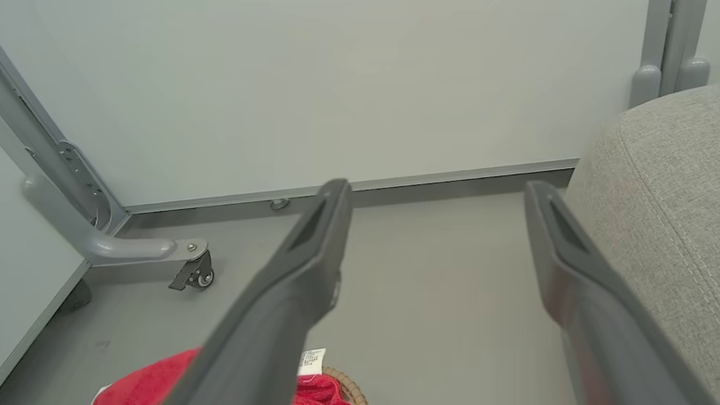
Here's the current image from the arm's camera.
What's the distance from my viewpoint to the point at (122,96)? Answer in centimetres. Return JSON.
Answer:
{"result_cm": 73.3}
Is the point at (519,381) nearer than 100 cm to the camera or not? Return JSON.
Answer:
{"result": true}
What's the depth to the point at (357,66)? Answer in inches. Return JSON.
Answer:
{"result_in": 24.9}
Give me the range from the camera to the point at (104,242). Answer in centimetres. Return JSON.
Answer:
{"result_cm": 78.6}
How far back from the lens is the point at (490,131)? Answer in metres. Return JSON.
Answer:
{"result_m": 0.670}
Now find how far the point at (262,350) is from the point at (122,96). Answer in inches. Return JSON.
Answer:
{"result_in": 30.6}
